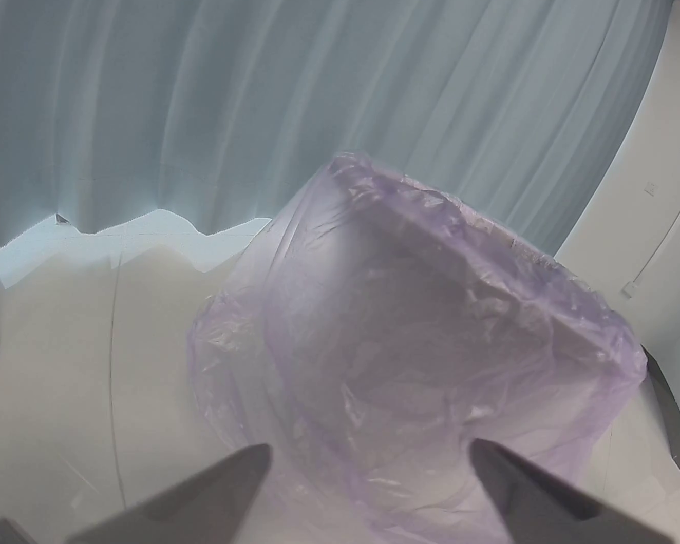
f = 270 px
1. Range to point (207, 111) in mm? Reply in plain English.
Roughly 364 mm from the viewpoint.
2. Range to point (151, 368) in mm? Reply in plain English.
Roughly 245 mm from the viewpoint.
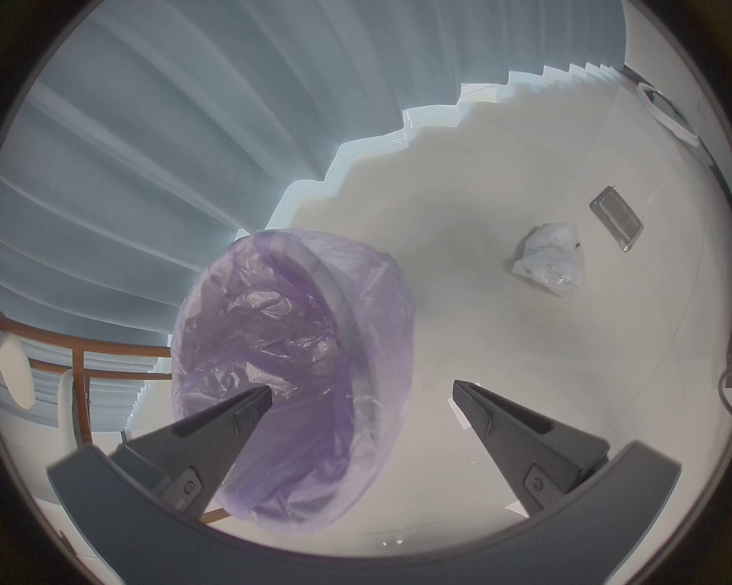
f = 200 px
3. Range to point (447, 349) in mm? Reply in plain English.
Roughly 285 mm from the viewpoint.
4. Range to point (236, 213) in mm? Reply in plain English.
Roughly 388 mm from the viewpoint.
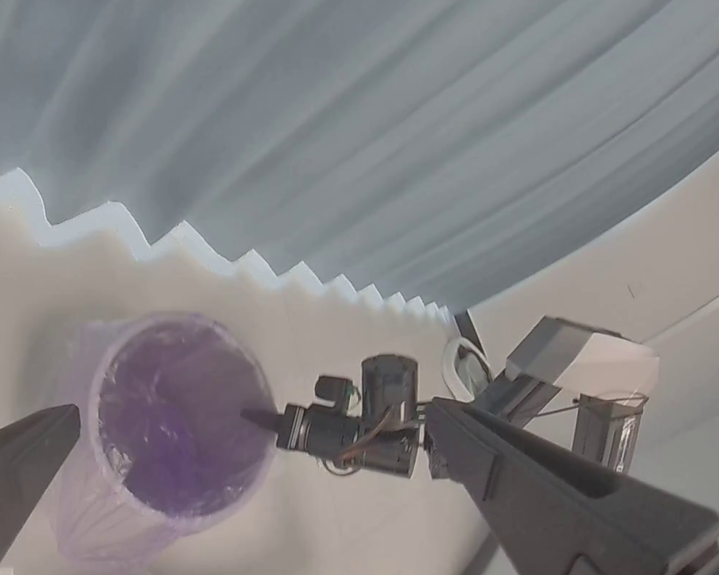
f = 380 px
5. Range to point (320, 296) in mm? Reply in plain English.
Roughly 1238 mm from the viewpoint.
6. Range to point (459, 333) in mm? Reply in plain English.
Roughly 2306 mm from the viewpoint.
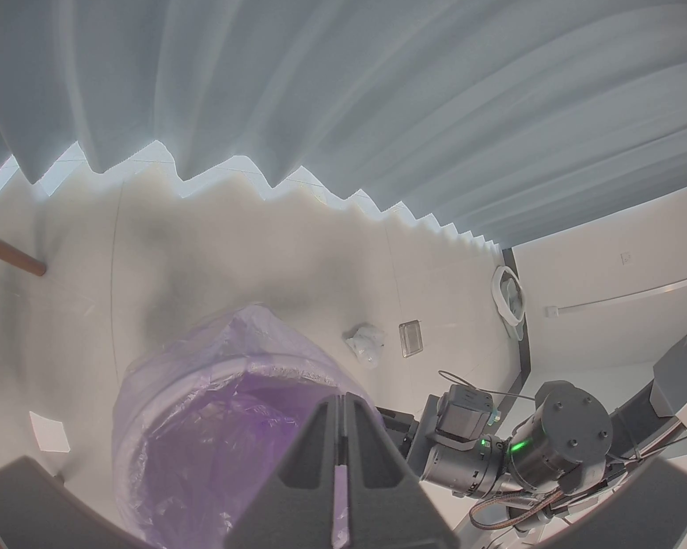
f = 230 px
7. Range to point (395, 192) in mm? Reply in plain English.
Roughly 716 mm from the viewpoint.
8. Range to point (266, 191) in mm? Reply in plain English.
Roughly 581 mm from the viewpoint.
